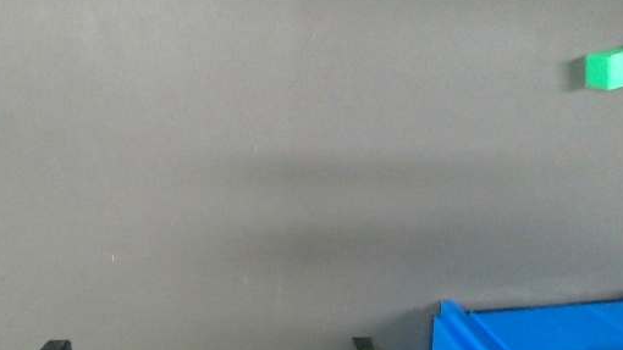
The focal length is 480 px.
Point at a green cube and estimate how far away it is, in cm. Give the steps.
Location: (607, 70)
Edge pixels: (607, 51), (607, 89)
Span in pixels = 89 - 51 = 38 px
True span ≈ 4.0 cm
Depth = focal length · true span / span in pixels = 480 · 4.0 / 38 = 50.5 cm
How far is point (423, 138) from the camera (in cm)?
53.7
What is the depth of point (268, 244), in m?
0.564
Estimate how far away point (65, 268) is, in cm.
56.2
